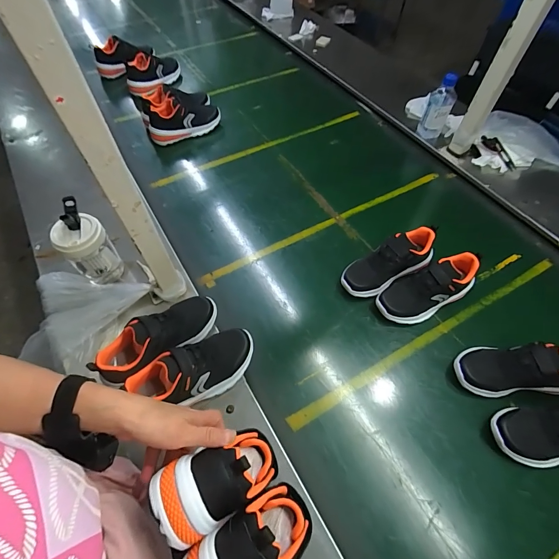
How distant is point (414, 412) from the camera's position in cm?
58.7

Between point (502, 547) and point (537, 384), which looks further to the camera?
point (537, 384)

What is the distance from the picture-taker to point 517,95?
4.479 feet

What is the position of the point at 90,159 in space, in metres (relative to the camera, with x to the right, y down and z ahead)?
(-0.228, -0.145, 0.391)

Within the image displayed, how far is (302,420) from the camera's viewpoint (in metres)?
0.567

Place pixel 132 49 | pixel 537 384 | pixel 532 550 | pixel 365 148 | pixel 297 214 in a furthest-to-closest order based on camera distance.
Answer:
1. pixel 132 49
2. pixel 365 148
3. pixel 297 214
4. pixel 537 384
5. pixel 532 550

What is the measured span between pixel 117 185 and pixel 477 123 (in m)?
0.910

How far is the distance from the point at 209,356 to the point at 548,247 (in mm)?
833

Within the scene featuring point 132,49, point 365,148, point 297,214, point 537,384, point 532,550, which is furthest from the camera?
point 132,49

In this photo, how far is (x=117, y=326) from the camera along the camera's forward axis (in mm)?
646

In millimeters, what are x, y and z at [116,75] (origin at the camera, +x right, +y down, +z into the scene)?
(-586, -733, 1163)

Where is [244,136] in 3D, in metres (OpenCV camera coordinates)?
(-0.114, -0.465, 1.054)

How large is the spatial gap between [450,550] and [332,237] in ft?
1.988

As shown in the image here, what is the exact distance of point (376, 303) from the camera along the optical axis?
26.17 inches

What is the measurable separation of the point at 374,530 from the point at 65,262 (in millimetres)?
778

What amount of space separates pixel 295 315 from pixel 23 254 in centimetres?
174.1

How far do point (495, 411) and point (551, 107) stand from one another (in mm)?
1560

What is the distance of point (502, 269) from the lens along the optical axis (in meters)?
0.754

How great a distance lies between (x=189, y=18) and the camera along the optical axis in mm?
1659

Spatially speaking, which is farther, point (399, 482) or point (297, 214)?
point (297, 214)

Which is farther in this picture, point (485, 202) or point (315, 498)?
point (485, 202)

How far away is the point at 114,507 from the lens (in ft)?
1.131

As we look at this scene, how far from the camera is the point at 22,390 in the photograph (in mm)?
317
